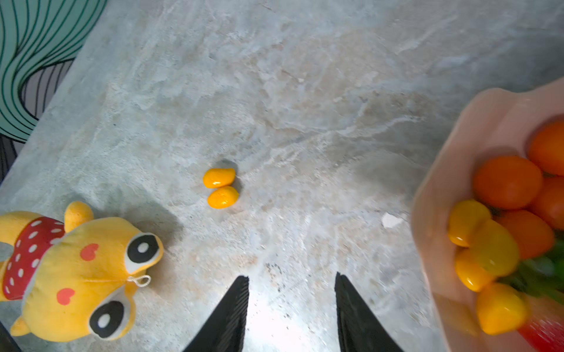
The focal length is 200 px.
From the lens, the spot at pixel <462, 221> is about 17 centimeters away.
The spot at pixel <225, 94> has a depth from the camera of 28 centimeters.
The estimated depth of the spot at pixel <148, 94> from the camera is 30 centimeters.
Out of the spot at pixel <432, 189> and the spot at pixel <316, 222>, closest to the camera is the spot at pixel <432, 189>.
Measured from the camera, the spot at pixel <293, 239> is 23 centimeters away.
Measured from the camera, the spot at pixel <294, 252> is 23 centimeters away.
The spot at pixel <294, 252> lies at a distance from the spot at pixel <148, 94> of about 31 centimeters.
